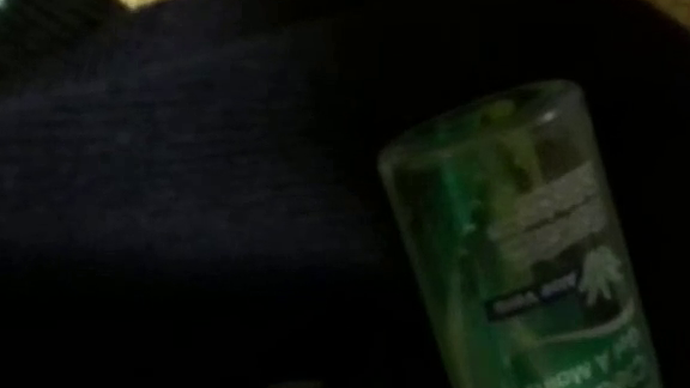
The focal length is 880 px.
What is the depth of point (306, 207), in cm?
14.5
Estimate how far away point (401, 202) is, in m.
0.146
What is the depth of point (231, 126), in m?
0.138
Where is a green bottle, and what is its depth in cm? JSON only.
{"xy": [491, 169], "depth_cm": 14.2}
